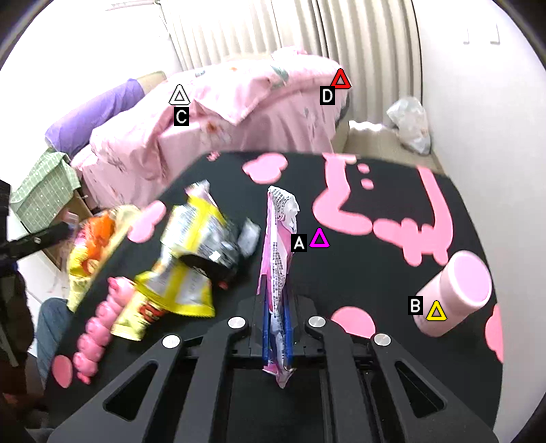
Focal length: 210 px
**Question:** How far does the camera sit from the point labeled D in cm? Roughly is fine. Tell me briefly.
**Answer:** About 65 cm.

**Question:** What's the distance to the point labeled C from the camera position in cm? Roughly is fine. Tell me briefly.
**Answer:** 51 cm.

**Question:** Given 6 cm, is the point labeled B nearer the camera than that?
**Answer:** No

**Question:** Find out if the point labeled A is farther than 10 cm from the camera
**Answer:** Yes

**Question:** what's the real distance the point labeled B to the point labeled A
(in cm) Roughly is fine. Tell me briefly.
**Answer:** roughly 15 cm

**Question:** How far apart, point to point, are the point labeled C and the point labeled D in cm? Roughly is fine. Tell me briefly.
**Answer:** About 60 cm, straight-line.

